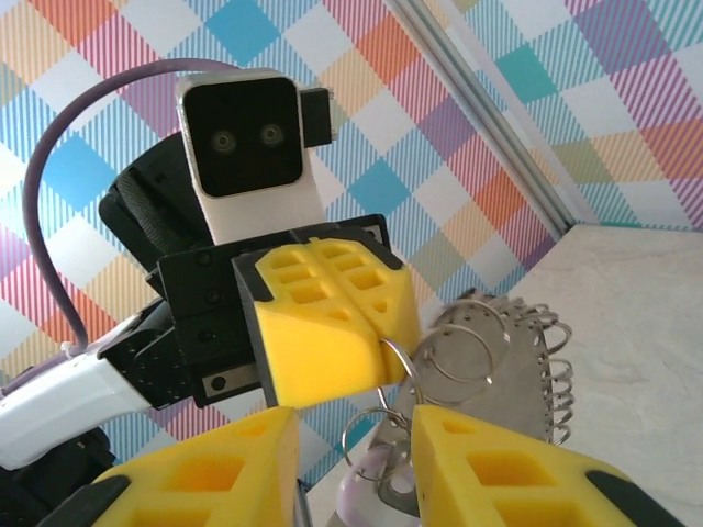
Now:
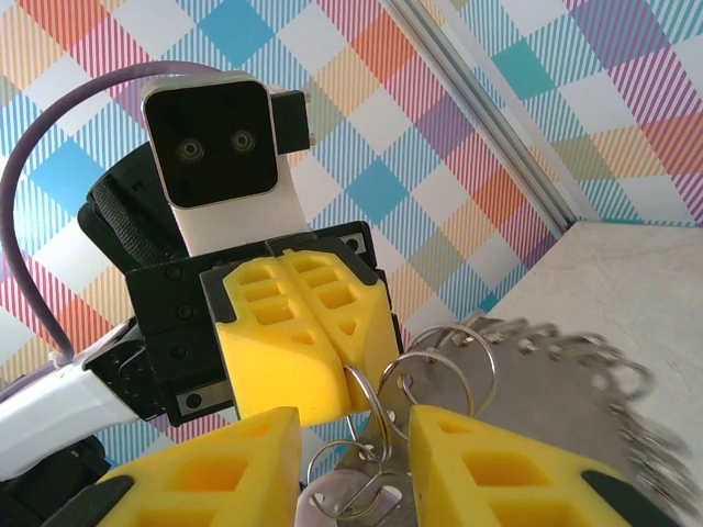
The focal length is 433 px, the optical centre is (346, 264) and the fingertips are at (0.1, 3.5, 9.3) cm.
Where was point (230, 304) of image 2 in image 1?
[265, 285]
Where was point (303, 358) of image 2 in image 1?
[341, 332]
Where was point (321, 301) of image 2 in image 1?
[351, 283]
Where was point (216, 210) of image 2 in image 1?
[243, 200]
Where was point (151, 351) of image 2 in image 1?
[179, 334]
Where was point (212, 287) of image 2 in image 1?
[246, 270]
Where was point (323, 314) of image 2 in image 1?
[355, 294]
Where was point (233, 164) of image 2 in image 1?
[260, 156]
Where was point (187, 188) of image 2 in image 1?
[215, 179]
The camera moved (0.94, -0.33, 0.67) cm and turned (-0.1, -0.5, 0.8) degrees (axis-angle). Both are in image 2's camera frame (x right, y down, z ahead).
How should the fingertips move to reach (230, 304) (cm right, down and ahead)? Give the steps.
Match in image 1: (265, 285)
Lens distortion: small
With the camera's turn undone = (265, 285) rotated by (0.1, 0.5, -0.8) degrees = (269, 285)
Parallax in x = 269 - 230 = 39 px
Pixels from centre = 269 - 346 = -77 px
Depth = (focal length * move right - pixels from centre * move ahead) / parallax = (433 * 0.94 - (-77) * 0.67) / 39 = (407.02 - (-51.59)) / 39 = 458.61 / 39 = 11.8 cm
Right of the camera = (x - centre x) * depth / focal length = (230 - 346) * 11.8 / 433 = -3.2 cm
Down from the camera = (y - centre y) * depth / focal length = (304 - 264) * 11.8 / 433 = 1.1 cm
Offset = (right, down, depth) - fingertips = (-3.2, 1.1, 11.8) - (0.1, 3.5, 9.3) = (-3.3, -2.4, 2.5) cm
Between the fingers? no
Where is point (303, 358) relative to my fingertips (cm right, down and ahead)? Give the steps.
Match in image 1: (341, 332)
Lens distortion: small
With the camera's turn undone = (341, 332) rotated by (0.1, 0.5, -0.8) degrees = (346, 331)
Parallax in x = 346 - 303 = 43 px
Pixels from centre = 346 - 346 = 0 px
Depth = (focal length * move right - pixels from centre * move ahead) / parallax = (433 * 0.94 - 0 * 0.67) / 43 = (407.02 - 0) / 43 = 407.02 / 43 = 9.5 cm
Right of the camera = (x - centre x) * depth / focal length = (303 - 346) * 9.5 / 433 = -0.9 cm
Down from the camera = (y - centre y) * depth / focal length = (358 - 264) * 9.5 / 433 = 2.1 cm
Offset = (right, down, depth) - fingertips = (-0.9, 2.1, 9.5) - (0.1, 3.5, 9.3) = (-1.0, -1.4, 0.2) cm
Between the fingers? maybe
